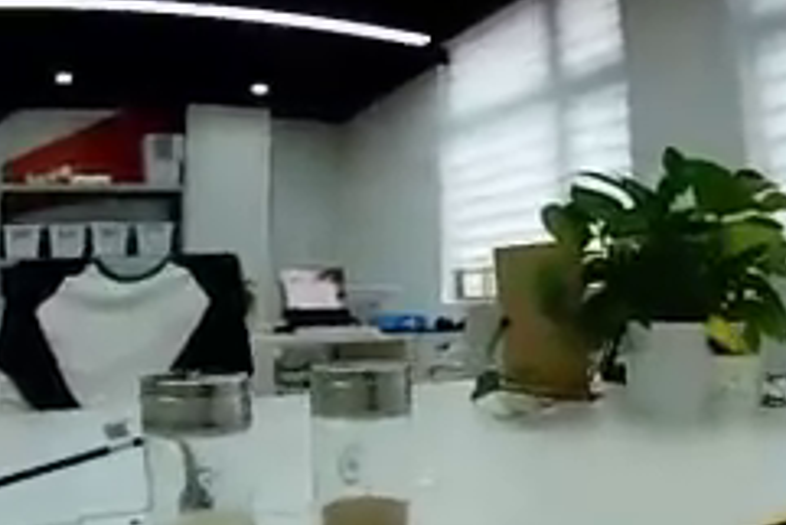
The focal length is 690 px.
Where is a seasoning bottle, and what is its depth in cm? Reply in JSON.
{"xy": [366, 396], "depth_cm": 34.9}
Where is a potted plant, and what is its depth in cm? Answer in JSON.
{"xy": [680, 255], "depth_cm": 81.6}
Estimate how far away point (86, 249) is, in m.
4.53
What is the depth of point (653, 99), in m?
2.78
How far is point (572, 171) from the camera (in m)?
3.33
